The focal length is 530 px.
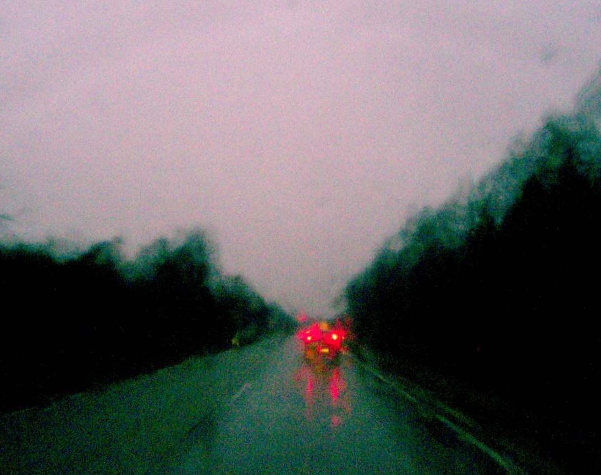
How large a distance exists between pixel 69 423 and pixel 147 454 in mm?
3017

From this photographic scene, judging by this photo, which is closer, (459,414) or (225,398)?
(459,414)

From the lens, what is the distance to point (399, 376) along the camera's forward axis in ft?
53.2

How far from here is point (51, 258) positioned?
21.7 metres

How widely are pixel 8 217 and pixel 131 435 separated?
1545cm

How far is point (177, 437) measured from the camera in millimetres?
7144

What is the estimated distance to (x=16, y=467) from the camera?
570 cm

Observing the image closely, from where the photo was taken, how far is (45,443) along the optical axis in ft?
22.5

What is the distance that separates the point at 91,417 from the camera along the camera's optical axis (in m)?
8.98

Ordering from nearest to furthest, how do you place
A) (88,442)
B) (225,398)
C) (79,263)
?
(88,442)
(225,398)
(79,263)

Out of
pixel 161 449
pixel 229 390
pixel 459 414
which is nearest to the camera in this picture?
pixel 161 449

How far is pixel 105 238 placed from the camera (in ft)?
115

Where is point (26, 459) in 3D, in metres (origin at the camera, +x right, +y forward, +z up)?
(-3.26, 6.03, -2.59)

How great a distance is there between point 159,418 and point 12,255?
50.6ft

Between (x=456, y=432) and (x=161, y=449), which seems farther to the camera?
(x=456, y=432)

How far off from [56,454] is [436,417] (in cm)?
590

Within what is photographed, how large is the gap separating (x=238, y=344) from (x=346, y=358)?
967 inches

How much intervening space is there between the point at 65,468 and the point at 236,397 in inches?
228

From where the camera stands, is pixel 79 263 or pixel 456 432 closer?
pixel 456 432

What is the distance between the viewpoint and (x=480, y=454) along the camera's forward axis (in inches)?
244

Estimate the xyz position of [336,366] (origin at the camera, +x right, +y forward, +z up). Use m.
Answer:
(1.60, 22.87, -5.59)

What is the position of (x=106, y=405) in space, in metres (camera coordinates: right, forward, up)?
(-3.85, 10.22, -3.28)

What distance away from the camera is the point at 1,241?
2092 centimetres
